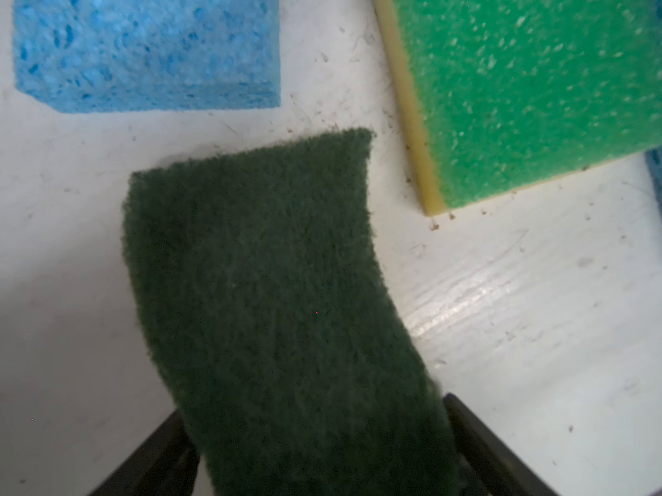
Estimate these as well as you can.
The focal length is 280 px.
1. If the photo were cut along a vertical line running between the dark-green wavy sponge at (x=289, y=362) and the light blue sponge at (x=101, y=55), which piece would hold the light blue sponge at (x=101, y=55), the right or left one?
left
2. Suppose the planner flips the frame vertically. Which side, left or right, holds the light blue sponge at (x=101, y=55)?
left
